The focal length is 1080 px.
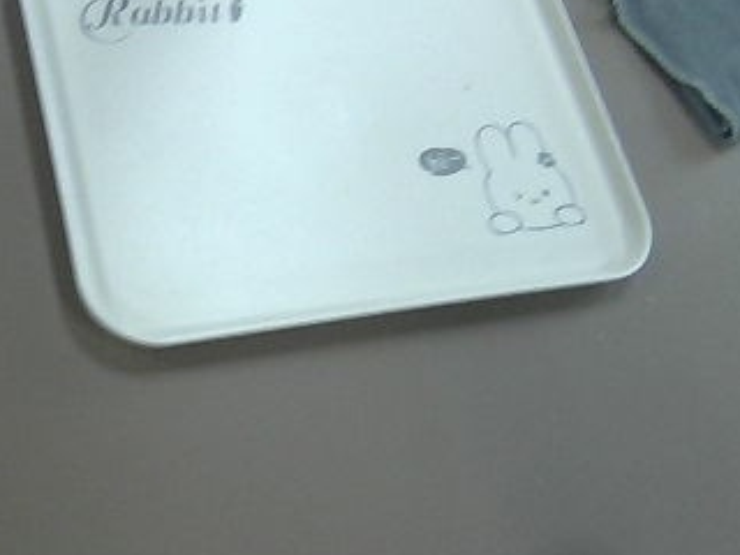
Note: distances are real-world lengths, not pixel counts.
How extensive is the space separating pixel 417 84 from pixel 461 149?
0.139 feet

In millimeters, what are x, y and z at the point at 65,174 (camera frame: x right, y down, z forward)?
(-134, -46, 464)

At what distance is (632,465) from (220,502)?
208 mm

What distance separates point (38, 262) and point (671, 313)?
0.328 meters

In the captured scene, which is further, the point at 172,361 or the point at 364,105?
the point at 364,105

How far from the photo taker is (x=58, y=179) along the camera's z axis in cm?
45.7

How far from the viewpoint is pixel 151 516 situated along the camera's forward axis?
42.3cm

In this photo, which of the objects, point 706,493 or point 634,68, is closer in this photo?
point 706,493

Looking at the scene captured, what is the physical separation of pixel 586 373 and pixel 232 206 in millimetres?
193

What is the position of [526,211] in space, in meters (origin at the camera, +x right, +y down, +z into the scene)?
(0.080, -0.034, 0.569)

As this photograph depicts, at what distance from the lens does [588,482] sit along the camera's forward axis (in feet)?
1.701

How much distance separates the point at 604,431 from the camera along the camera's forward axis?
0.534 metres

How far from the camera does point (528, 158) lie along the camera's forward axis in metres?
0.585

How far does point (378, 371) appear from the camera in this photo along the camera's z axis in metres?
0.495

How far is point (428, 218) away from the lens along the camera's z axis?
541mm

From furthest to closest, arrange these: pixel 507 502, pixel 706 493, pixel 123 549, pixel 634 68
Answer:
pixel 634 68 > pixel 706 493 > pixel 507 502 > pixel 123 549

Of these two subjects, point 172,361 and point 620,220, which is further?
point 620,220

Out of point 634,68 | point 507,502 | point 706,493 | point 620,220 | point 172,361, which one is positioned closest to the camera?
point 172,361

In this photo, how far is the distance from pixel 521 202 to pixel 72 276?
0.787 feet

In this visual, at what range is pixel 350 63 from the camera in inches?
22.12

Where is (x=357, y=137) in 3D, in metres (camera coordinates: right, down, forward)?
(-0.007, -0.070, 0.544)

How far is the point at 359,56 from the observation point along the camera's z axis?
56.6 cm

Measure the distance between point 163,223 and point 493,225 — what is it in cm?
17.4
